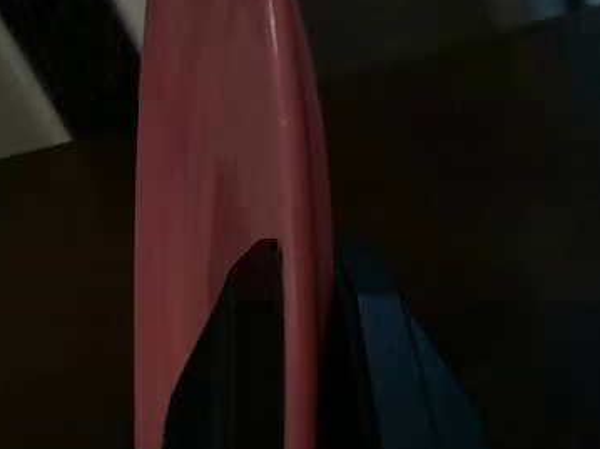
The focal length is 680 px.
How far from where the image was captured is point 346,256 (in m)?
0.090

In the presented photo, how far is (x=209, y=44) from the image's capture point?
0.526ft

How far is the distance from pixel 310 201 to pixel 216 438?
0.085 ft

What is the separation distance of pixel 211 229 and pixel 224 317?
0.094 m

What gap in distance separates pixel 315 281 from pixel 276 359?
0.011 m

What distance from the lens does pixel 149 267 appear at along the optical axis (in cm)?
20.5

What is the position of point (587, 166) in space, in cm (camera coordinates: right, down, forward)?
(14.5, -3.1, 35.9)

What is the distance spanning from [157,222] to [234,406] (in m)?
0.137

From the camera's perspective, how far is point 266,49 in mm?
73

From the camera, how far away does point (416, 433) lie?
69 millimetres

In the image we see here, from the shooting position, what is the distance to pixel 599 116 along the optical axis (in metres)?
0.394

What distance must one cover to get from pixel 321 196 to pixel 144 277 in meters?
0.138

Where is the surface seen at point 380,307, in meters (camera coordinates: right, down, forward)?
(0.009, 0.010, 0.081)

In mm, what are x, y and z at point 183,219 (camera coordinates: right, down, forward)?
(-33, -2, 189)

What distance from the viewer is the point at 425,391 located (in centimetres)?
7.4

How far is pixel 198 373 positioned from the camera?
0.254ft

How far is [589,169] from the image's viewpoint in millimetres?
357
